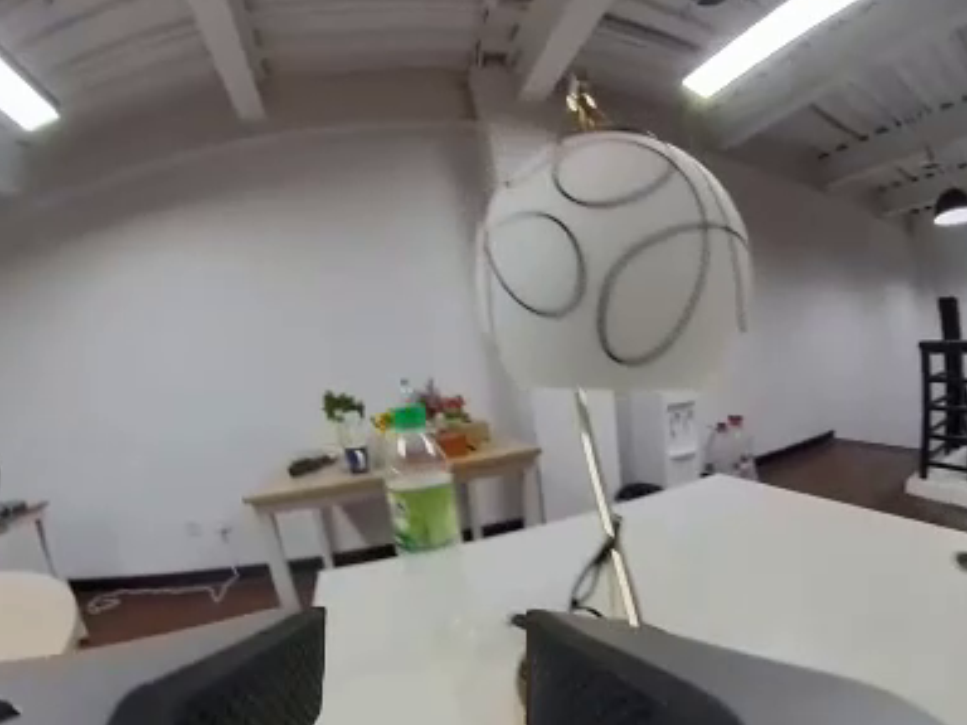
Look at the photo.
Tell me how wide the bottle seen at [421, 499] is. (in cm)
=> 5.5cm.
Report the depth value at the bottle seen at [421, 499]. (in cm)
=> 32.2cm.
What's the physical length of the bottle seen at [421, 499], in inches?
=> 5.0in.
